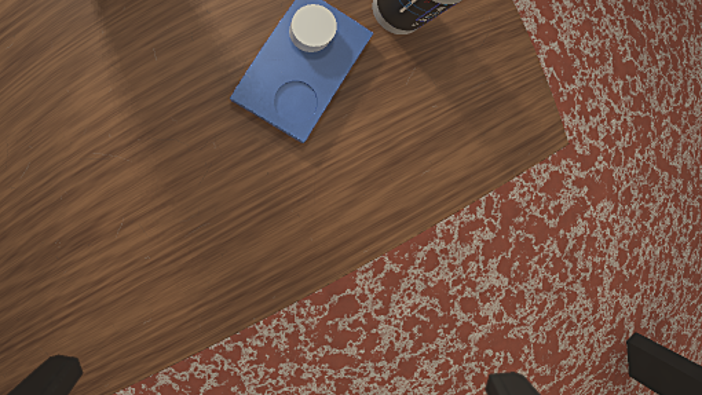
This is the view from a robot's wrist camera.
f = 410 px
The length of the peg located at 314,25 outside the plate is 20 mm.
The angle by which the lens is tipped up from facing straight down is 15 deg.
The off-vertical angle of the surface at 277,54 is 90 deg.
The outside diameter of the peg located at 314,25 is 36 mm.
